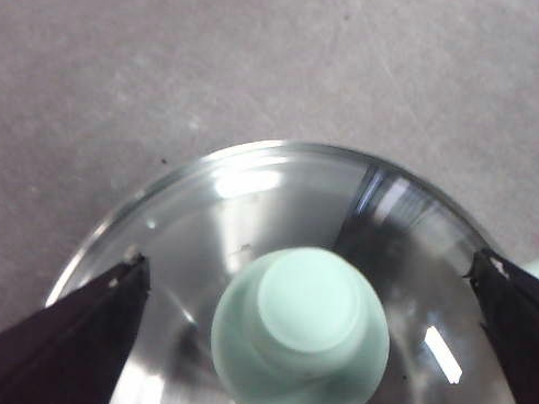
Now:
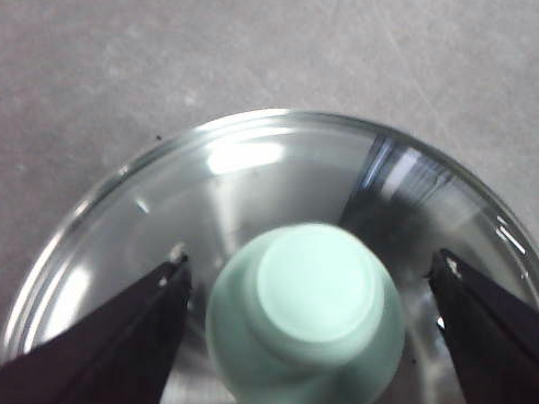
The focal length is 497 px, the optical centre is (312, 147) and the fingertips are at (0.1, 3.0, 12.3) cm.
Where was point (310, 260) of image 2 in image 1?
[305, 280]
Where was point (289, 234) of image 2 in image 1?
[285, 257]
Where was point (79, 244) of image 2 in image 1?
[97, 263]
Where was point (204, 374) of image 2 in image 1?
[207, 389]
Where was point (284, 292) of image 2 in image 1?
[282, 308]
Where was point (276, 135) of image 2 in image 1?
[275, 164]
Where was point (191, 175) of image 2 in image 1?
[198, 200]
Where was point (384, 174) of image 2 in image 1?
[376, 200]
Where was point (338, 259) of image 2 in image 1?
[330, 279]
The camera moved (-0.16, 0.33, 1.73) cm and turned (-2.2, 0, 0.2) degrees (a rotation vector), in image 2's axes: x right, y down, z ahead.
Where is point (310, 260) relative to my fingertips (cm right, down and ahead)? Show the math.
Match in image 1: (305, 280)
Lens distortion: small
Corrected for the turn = (305, 280) rotated by (2.2, 0, -0.2) degrees = (305, 260)
Parallax in x = 305 - 310 = -5 px, too small to triangulate
Estimated depth ≈ 11.0 cm
Right of the camera = (x - centre x) × depth / focal length = (310 - 312) × 11.0 / 497 = 0.0 cm
Down from the camera = (y - centre y) × depth / focal length = (260 - 147) × 11.0 / 497 = 2.5 cm
Offset = (right, down, depth) - fingertips = (0.0, 2.5, 11.0) - (0.1, 3.0, 12.3) = (-0.1, -0.5, -1.3) cm
Between the fingers? yes
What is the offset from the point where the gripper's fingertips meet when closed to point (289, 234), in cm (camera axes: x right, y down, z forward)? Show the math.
Match in image 1: (285, 257)
Lens distortion: small
Corrected for the turn = (285, 257) rotated by (2.2, 0, -0.2) degrees = (286, 237)
Parallax in x = 286 - 289 = -3 px, too small to triangulate
Estimated depth ≈ 11.3 cm
Right of the camera = (x - centre x) × depth / focal length = (289 - 312) × 11.3 / 497 = -0.5 cm
Down from the camera = (y - centre y) × depth / focal length = (234 - 147) × 11.3 / 497 = 2.0 cm
Offset = (right, down, depth) - fingertips = (-0.5, 2.0, 11.3) - (0.1, 3.0, 12.3) = (-0.6, -1.0, -1.0) cm
Between the fingers? maybe
